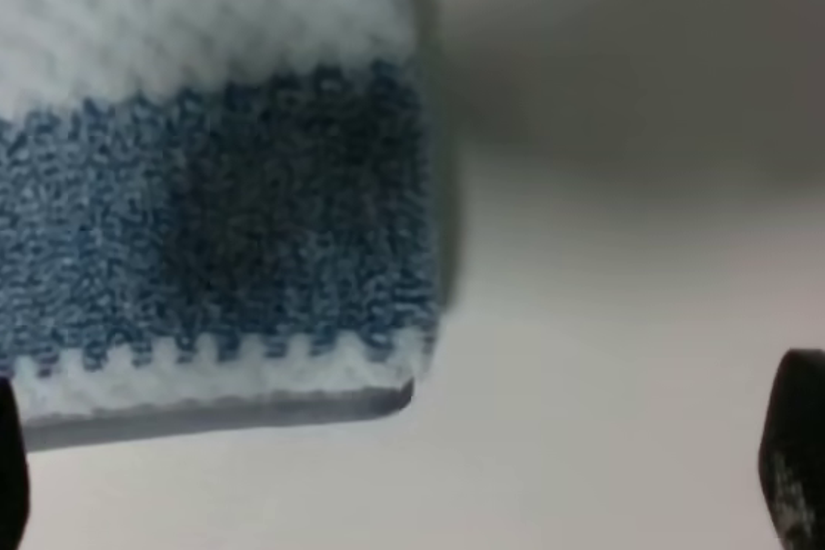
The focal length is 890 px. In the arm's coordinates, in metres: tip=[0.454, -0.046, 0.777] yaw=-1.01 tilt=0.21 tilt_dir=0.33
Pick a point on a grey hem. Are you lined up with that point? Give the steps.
Grey hem: at (219, 411)
Where the gripper would land: (370, 356)
Error right in the image ~ -0.025 m
Error up in the image ~ -0.010 m
Image right, in the arm's axes = (cos(yaw), sin(yaw)) = (cos(-1.01), sin(-1.01)) = (0.532, -0.847)
Image up, in the arm's axes = (-sin(yaw), cos(yaw)) = (0.847, 0.532)
Move = error right * image right + error up * image up = -0.025 * (0.532, -0.847) + (-0.010) * (0.847, 0.532) = (-0.022, 0.016) m
Target = tip + move = (0.454, -0.046) + (-0.022, 0.016) = (0.432, -0.030) m
Length of the move = sqrt((-0.022)**2 + 0.016**2) = 0.027 m
Lined up (within 0.02 m)? 0.027 >= 0.02, so no
